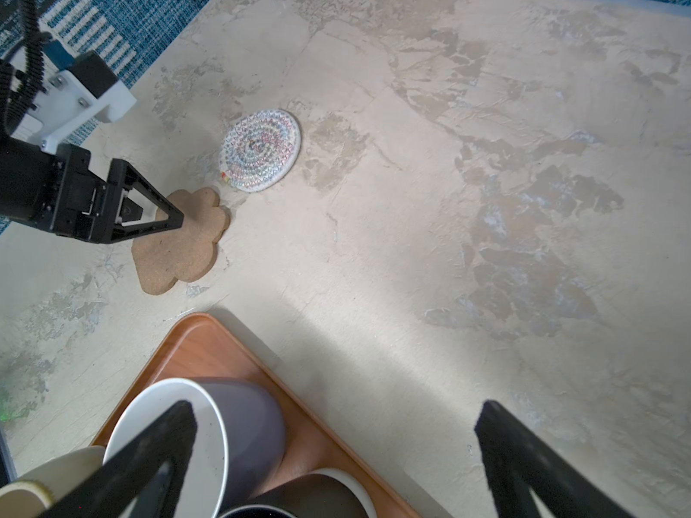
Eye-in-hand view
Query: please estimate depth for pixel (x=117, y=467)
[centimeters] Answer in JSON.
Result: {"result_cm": 6.6}
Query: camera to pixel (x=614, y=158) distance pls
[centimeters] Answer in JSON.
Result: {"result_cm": 24.0}
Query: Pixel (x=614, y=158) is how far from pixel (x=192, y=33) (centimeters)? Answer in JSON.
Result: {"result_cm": 58.3}
